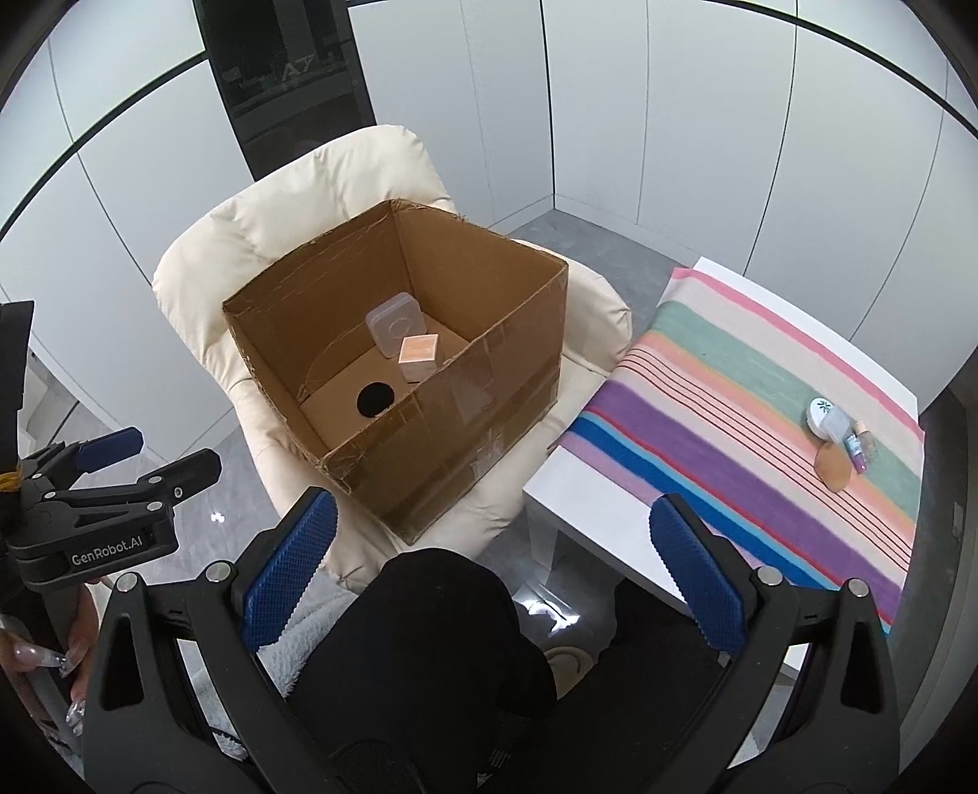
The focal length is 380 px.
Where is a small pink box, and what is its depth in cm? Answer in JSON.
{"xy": [417, 355], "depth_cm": 50.3}
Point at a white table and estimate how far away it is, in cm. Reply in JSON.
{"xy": [587, 513], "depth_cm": 36.6}
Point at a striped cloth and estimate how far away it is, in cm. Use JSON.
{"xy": [734, 428], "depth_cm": 39.5}
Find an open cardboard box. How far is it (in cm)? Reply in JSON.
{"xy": [428, 465], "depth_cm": 32.7}
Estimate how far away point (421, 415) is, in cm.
28.0
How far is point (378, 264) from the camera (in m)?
0.52
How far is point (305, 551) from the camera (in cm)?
8.5
